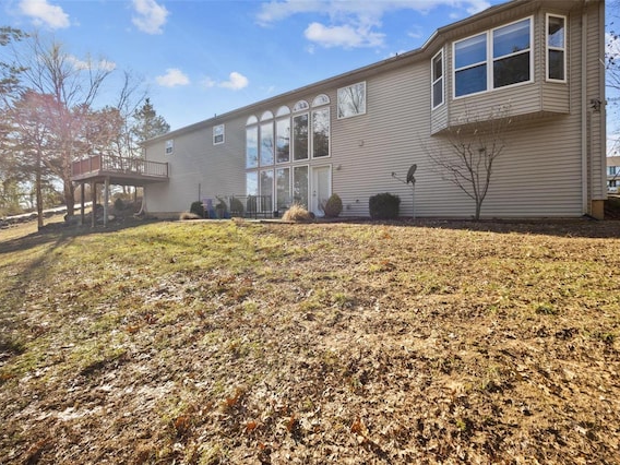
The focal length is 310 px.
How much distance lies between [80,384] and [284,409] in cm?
206

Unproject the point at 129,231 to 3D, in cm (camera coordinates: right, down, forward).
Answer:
(-654, -2, 1181)

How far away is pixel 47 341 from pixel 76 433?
6.69 feet

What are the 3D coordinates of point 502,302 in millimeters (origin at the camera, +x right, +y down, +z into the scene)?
(2020, 736, 3192)

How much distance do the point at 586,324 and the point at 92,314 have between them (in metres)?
5.71

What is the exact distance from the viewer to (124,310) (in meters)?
4.46

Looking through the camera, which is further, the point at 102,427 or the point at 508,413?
the point at 102,427

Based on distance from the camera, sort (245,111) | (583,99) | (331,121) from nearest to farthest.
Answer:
(583,99), (331,121), (245,111)

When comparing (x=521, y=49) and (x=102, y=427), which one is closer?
(x=102, y=427)

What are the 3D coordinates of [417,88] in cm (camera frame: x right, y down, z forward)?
(366, -486, 1048)

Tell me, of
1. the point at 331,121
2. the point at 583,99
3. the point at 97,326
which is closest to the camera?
the point at 97,326

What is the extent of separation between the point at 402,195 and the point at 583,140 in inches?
198

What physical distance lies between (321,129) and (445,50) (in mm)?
5454

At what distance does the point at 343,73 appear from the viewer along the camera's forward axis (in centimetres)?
1182

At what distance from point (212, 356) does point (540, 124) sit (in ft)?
32.6

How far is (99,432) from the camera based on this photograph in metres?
2.39

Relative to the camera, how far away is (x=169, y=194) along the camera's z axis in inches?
802

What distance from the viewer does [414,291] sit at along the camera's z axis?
3727 mm

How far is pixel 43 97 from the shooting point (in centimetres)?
1836

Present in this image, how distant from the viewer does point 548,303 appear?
9.97ft

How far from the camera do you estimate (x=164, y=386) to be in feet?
9.10

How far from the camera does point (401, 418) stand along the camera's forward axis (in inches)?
79.0
